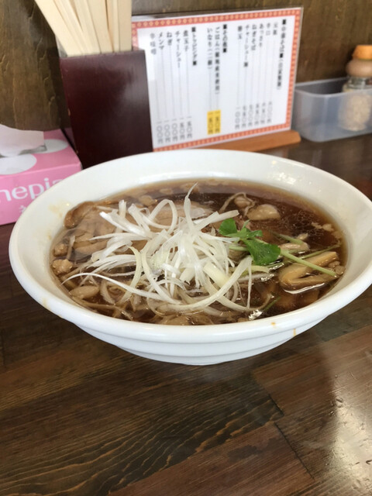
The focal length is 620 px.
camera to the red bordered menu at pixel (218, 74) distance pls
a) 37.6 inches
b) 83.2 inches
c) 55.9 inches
a

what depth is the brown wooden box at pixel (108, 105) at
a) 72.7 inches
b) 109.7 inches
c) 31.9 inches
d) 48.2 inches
c

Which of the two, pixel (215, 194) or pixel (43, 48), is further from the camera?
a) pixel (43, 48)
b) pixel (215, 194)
a

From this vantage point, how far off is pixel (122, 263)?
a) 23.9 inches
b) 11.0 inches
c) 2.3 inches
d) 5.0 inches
a

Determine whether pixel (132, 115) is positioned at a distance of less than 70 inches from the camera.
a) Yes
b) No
a

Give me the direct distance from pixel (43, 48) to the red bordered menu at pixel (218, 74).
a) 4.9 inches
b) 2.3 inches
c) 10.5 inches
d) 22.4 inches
c

